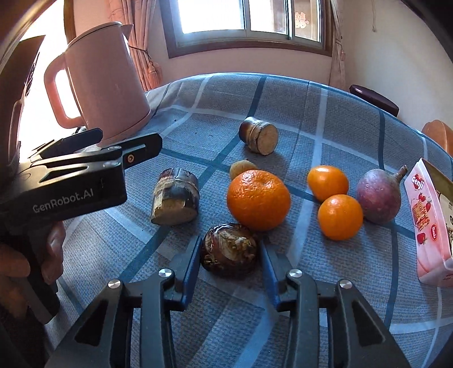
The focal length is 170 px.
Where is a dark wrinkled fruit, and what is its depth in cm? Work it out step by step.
Pixel: (228, 252)
Edges: (229, 223), (229, 277)
Size in the image = 277 − 223 = 54 px
Physical size ≈ 3.6 cm
Depth = focal length × physical size / size in the image = 170 × 3.6 / 54 = 11.3 cm
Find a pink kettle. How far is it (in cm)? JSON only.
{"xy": [112, 101], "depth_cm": 21.7}
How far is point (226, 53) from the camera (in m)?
0.875
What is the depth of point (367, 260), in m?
0.103
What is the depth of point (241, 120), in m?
0.241
